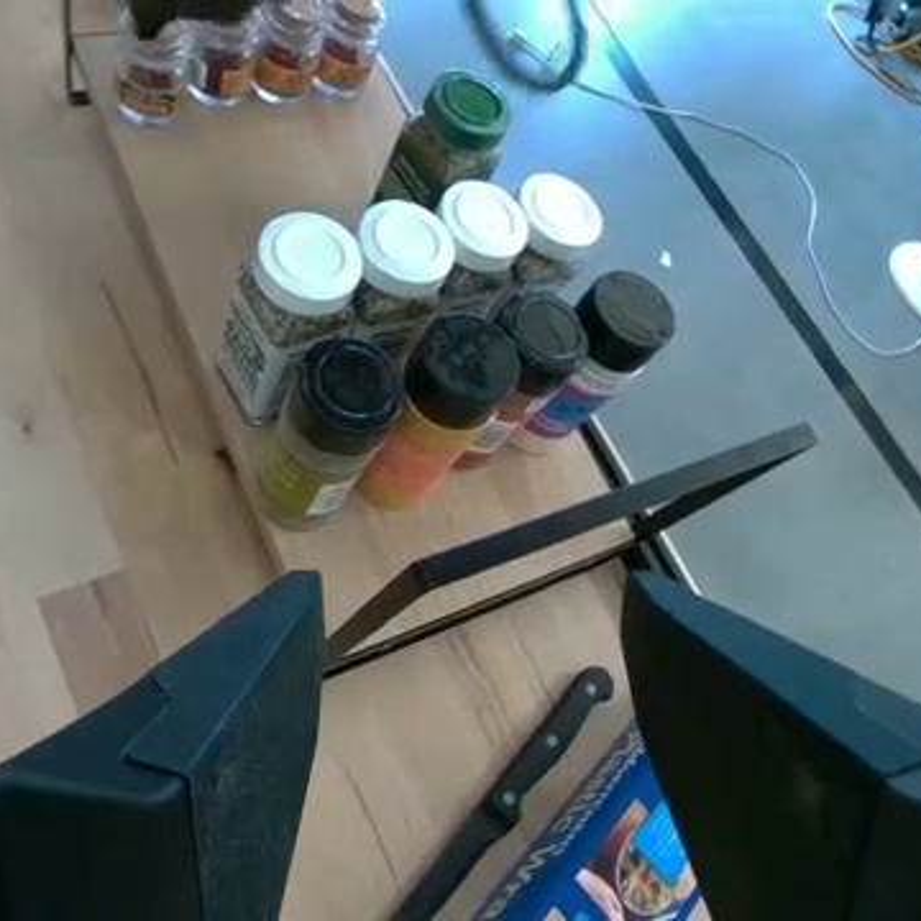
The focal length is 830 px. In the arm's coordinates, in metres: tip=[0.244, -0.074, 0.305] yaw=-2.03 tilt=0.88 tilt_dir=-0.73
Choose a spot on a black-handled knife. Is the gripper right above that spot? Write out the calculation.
Black-handled knife: pixel (525, 779)
Where the gripper would land: (206, 805)
Error right in the picture ≈ 0.159 m
Error up in the picture ≈ 0.017 m
Picture right, in the arm's axes = (cos(yaw), sin(yaw)) = (cos(-2.03), sin(-2.03)) = (-0.443, -0.896)
Picture up, in the arm's axes = (-sin(yaw), cos(yaw)) = (0.896, -0.443)
Move = error right × picture right + error up × picture up = 0.159 × (-0.443, -0.896) + 0.017 × (0.896, -0.443) = (-0.055, -0.150) m
New position = tip + move = (0.244, -0.074) + (-0.055, -0.150) = (0.189, -0.224) m
Length of the move = √((-0.055)² + (-0.150)²) = 0.160 m
Lined up (within 0.02 m)? 0.160 ≥ 0.02, so no
